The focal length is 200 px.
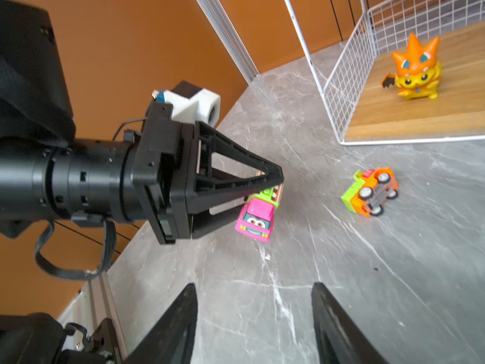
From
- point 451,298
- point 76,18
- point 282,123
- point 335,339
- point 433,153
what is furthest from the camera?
point 76,18

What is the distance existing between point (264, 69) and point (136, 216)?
736 millimetres

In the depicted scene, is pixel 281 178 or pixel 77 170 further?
pixel 281 178

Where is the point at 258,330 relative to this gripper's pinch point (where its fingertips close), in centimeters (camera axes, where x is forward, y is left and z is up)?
(11.5, -1.3, -9.3)

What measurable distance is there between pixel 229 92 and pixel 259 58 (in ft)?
0.513

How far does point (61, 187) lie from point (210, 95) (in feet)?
0.467

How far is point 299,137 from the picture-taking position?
0.357 meters

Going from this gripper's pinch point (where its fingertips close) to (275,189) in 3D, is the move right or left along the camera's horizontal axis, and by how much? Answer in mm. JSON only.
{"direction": "right", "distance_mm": 24}

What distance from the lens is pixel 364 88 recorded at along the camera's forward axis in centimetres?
30.8

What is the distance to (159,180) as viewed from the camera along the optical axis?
0.391 ft

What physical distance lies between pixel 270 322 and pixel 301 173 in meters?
0.184

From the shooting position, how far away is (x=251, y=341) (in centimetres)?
21.0

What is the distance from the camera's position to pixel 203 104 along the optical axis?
0.205 m

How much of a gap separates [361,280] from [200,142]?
178mm

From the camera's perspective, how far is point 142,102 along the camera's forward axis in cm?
55.6

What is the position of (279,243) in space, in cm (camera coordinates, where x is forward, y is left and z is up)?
(25.5, -4.6, -7.1)

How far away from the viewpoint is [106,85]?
50.5 centimetres

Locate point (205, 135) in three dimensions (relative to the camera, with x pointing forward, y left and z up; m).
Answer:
(0.160, 0.028, 0.035)

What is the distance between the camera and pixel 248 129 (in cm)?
50.2

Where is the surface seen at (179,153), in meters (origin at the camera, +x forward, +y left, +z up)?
(0.138, 0.041, 0.018)

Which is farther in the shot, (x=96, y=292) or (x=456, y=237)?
(x=96, y=292)

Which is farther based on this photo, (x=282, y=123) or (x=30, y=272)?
(x=30, y=272)

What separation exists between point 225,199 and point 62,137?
0.110 meters

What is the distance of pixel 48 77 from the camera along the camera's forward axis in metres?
0.122

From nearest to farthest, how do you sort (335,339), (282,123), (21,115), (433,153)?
(335,339) < (21,115) < (433,153) < (282,123)

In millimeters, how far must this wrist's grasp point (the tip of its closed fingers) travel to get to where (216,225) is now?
85

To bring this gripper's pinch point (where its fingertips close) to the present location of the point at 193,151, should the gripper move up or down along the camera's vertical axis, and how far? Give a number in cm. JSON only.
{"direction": "up", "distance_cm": 6.8}
